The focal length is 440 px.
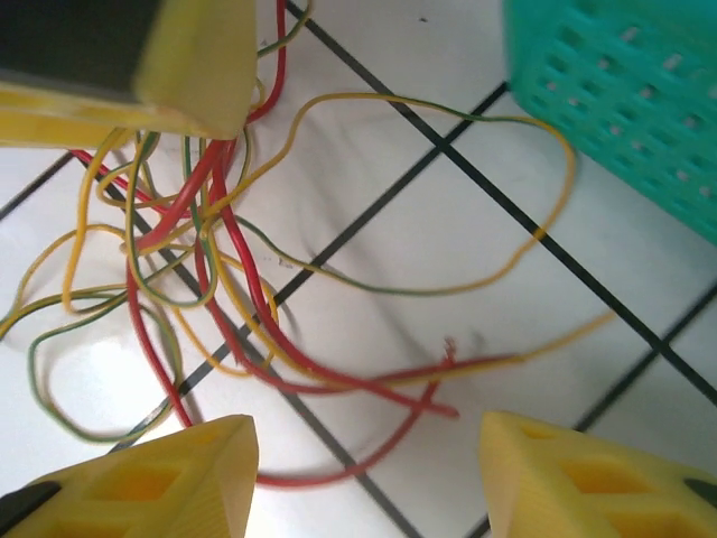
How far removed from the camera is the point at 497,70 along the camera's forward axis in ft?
0.535

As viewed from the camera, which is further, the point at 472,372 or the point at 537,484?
the point at 472,372

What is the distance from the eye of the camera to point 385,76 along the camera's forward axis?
0.166m

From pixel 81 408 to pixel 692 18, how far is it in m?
0.192

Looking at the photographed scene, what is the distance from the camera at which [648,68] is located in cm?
8.9

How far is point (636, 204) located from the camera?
0.151m

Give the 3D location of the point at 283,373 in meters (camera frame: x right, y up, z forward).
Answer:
(-0.025, -0.034, 0.151)

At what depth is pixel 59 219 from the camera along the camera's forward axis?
0.546 ft

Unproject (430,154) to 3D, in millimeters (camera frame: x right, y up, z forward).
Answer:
(26, 43, 160)

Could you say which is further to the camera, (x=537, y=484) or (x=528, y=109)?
(x=528, y=109)

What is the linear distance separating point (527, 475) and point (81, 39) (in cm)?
8.1

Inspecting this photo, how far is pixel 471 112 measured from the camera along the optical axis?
0.529 feet

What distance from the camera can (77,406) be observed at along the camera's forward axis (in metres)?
0.154

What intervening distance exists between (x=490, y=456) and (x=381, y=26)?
0.513 ft

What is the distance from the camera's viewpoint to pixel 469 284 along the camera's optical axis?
15.1cm

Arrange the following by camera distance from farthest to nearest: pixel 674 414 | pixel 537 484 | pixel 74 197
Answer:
pixel 74 197, pixel 674 414, pixel 537 484

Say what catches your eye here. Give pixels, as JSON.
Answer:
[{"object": "cables", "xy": [280, 348]}]

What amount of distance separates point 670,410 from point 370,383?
9.6cm
